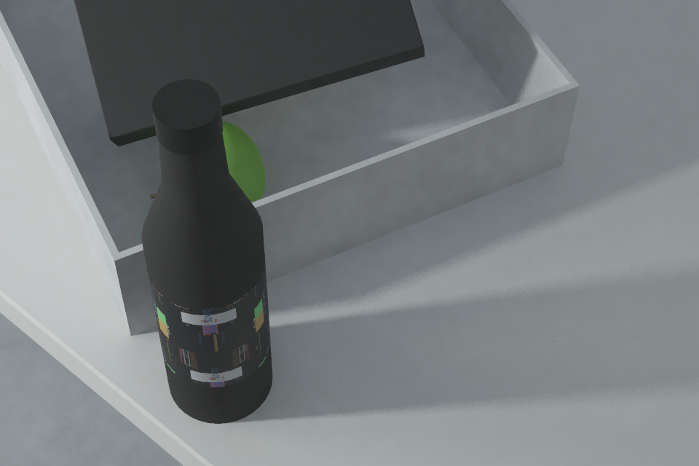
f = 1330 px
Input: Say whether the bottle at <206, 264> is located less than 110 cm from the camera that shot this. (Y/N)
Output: Y.
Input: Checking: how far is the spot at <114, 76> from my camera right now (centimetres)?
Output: Around 80.4 cm.
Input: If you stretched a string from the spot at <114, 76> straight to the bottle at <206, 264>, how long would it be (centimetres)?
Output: Looks like 21.7 cm.
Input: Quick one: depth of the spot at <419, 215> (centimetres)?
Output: I'd say 83.0 cm.
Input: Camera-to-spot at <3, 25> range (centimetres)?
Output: 83.2 cm or so.
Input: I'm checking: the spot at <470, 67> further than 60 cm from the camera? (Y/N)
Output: Y.
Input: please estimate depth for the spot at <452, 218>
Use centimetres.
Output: 83.8 cm from the camera.
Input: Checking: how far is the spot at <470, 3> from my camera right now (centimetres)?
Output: The depth is 89.6 cm.
